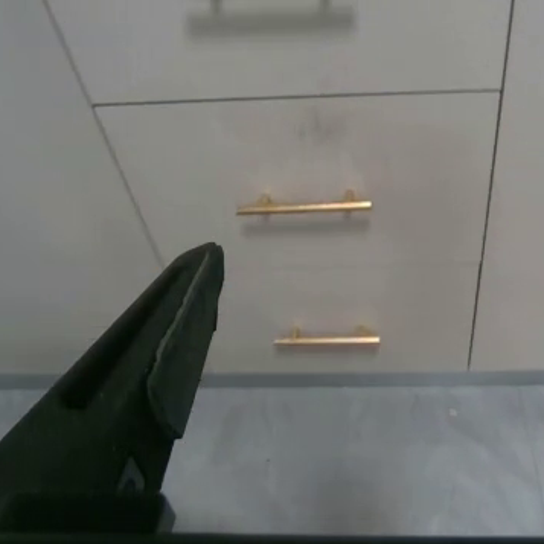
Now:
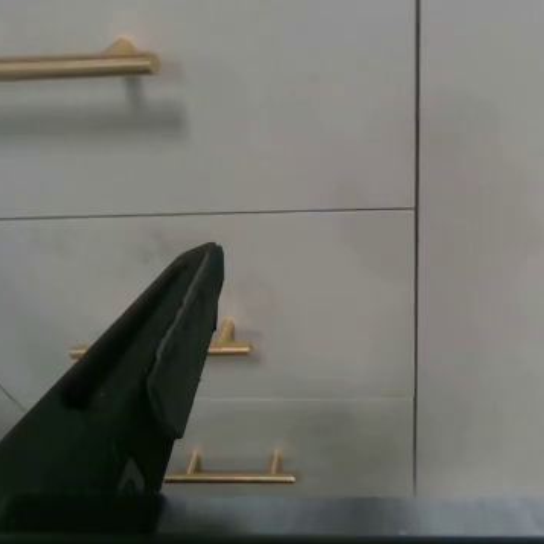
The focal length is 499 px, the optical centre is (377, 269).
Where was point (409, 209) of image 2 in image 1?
[495, 91]
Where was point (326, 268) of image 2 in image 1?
[427, 146]
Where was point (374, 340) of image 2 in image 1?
[451, 213]
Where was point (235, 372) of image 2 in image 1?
[346, 238]
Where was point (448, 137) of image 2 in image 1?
[525, 40]
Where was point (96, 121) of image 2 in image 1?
[299, 23]
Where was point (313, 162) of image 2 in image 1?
[433, 57]
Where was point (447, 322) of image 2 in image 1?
[506, 197]
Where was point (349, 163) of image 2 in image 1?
[457, 58]
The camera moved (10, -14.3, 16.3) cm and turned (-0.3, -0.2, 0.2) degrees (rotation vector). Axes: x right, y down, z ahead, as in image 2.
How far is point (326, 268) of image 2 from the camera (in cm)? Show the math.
In image 1: (427, 146)
Lens distortion: small
With the camera's turn undone = (427, 146) rotated by (0.3, 0.2, -0.2) degrees = (428, 143)
Parallax in y = 143 − 268 = -125 px
Pixels from centre = 143 − 269 = -126 px
Depth = (focal length × move down − pixels from centre × move ahead) / parallax = (499 × (-14.3) − (-126) × 16.3) / (-125) = (-7135.7 − (-2053.8)) / (-125) = -5081.9 / (-125) = 40.7 cm
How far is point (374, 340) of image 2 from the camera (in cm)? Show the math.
In image 1: (451, 213)
Lens distortion: small
With the camera's turn undone = (451, 213) rotated by (0.3, 0.2, -0.2) degrees = (453, 210)
Parallax in y = 210 − 340 = -130 px
Pixels from centre = 210 − 269 = -59 px
Depth = (focal length × move down − pixels from centre × move ahead) / parallax = (499 × (-14.3) − (-59) × 16.3) / (-130) = (-7135.7 − (-961.7)) / (-130) = -6174 / (-130) = 47.5 cm
